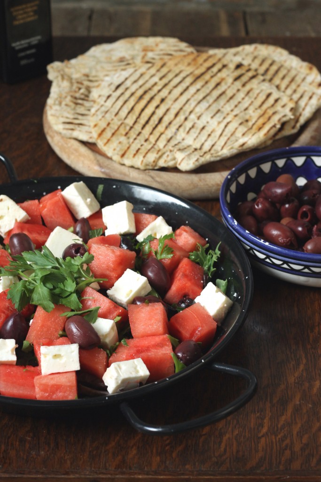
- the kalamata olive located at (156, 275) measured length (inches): 1.1
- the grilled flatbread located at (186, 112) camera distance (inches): 32.4
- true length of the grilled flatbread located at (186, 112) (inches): 7.9
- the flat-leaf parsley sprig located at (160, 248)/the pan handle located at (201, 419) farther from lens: flat-leaf parsley sprig
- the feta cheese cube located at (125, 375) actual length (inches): 1.2
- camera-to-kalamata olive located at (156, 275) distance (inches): 24.4
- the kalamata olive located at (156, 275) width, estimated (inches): 0.6
